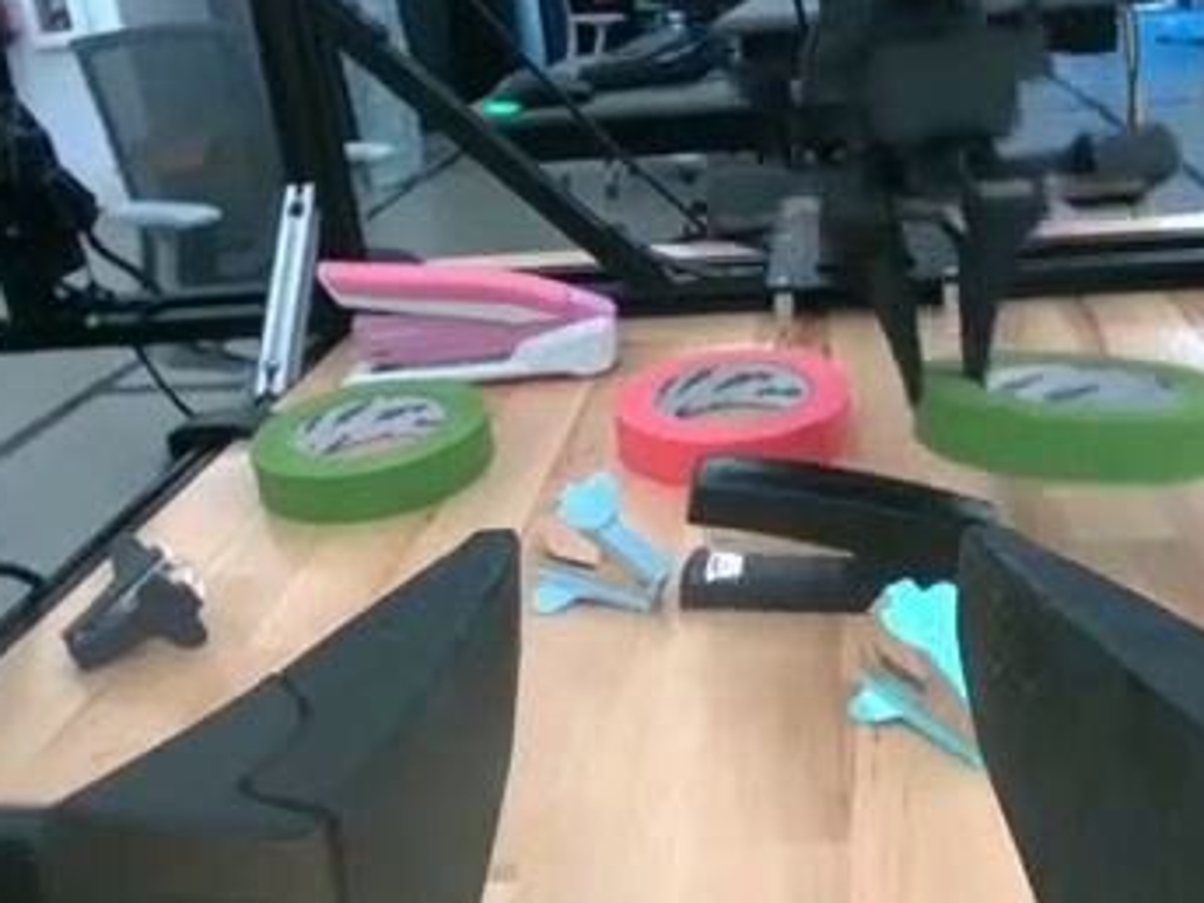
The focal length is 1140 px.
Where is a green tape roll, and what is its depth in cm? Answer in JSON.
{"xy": [376, 449], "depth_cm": 57.3}
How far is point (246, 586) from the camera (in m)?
0.492
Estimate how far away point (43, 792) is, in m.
0.376
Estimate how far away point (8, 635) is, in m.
0.467
